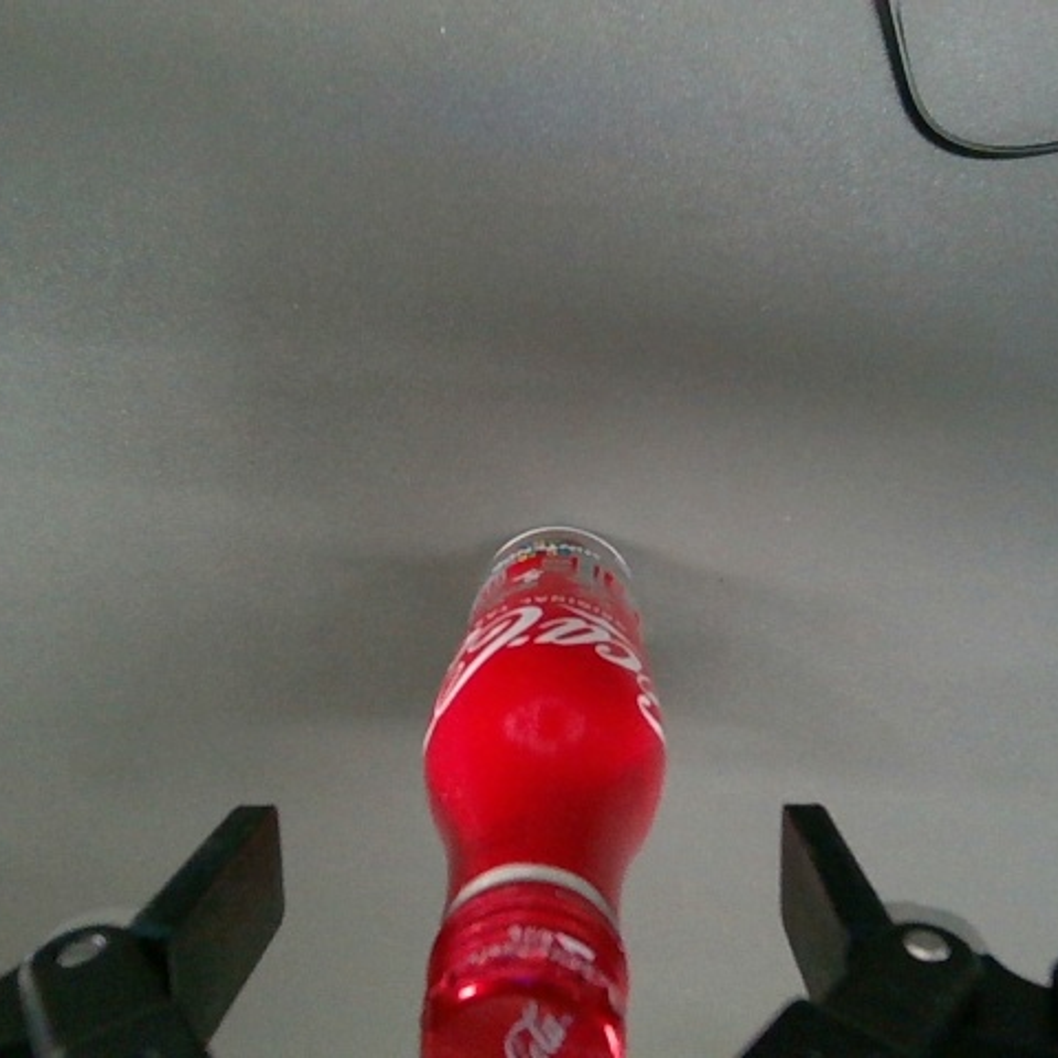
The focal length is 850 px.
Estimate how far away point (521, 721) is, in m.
0.154
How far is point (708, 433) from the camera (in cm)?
27.5
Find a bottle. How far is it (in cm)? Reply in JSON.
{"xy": [543, 750], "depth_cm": 15.0}
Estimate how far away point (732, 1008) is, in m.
0.325
